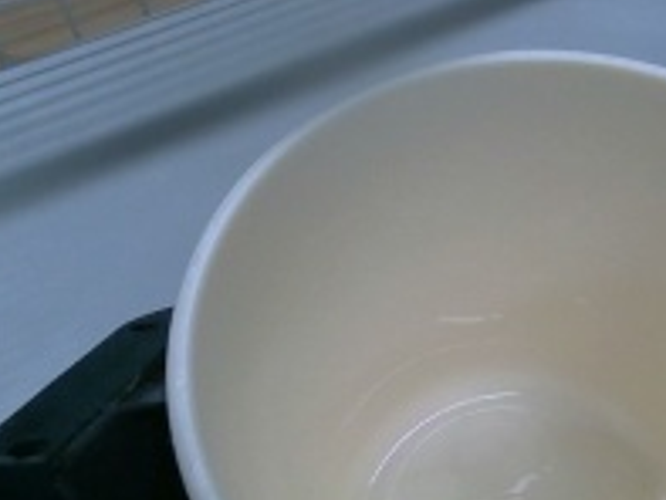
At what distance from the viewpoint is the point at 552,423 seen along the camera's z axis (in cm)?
13.0

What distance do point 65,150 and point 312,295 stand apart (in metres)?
0.16

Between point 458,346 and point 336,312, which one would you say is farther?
point 458,346

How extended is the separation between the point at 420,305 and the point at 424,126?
0.03 m

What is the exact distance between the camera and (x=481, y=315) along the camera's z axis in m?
0.12

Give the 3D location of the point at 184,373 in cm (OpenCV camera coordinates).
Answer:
(-1.4, 1.2, 7.5)

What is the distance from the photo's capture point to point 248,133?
23.2cm

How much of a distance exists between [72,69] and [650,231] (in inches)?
8.59

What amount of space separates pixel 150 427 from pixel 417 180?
47mm

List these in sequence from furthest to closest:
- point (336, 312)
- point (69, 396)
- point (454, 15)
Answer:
point (454, 15)
point (336, 312)
point (69, 396)

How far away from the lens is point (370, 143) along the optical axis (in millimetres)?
97

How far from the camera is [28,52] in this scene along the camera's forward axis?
30.6cm

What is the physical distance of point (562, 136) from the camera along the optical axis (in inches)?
3.88

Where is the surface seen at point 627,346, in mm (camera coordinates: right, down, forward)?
(50, 16, 118)

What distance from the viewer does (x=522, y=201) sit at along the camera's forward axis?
10.8cm

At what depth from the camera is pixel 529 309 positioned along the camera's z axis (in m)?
0.12

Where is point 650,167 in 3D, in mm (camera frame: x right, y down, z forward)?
(43, -12, 96)

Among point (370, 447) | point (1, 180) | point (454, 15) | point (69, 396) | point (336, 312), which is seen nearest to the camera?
point (69, 396)

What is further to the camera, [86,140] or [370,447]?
[86,140]

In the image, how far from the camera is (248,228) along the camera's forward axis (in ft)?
0.29

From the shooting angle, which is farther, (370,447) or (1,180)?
(1,180)

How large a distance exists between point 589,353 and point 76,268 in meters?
0.14

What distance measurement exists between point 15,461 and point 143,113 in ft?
0.63
